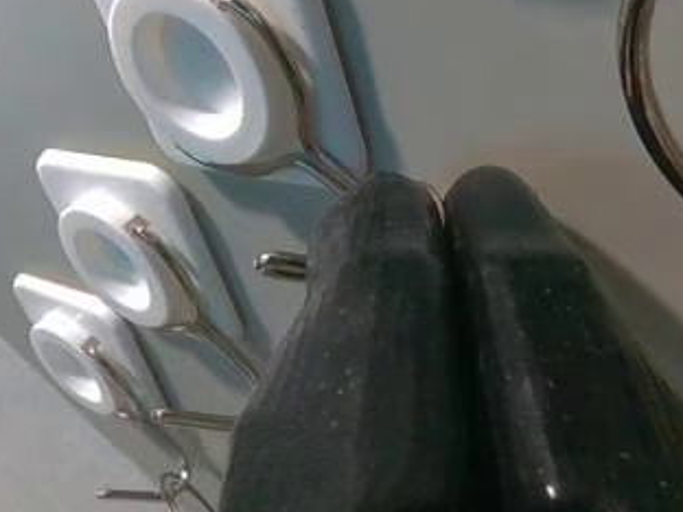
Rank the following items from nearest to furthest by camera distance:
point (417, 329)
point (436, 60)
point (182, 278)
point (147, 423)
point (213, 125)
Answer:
point (417, 329) < point (436, 60) < point (213, 125) < point (182, 278) < point (147, 423)

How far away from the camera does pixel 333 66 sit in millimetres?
110

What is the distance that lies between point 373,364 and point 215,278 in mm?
103

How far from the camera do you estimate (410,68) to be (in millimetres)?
104

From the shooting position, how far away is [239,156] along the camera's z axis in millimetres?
127

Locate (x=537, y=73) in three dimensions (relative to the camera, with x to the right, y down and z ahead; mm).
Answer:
(21, -20, 93)

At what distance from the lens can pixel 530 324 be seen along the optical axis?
0.070 metres

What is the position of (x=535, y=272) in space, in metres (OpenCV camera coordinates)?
(0.017, 0.001, 0.077)

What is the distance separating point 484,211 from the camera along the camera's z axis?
90 millimetres

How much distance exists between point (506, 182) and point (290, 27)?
34 millimetres

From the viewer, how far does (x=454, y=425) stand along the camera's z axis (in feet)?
0.210

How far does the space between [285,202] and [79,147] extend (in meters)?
0.053

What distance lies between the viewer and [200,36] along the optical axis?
0.118 meters

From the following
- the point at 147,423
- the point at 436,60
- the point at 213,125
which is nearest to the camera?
the point at 436,60

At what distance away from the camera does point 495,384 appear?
0.220 ft

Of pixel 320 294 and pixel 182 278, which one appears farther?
pixel 182 278

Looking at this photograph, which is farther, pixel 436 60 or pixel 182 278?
pixel 182 278

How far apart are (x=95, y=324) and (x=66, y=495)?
0.172 metres

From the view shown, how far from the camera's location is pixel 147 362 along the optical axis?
0.703ft

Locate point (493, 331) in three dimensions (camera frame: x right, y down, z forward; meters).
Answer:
(0.012, 0.006, 0.071)

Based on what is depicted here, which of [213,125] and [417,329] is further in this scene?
[213,125]

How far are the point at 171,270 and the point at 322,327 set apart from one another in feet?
0.320
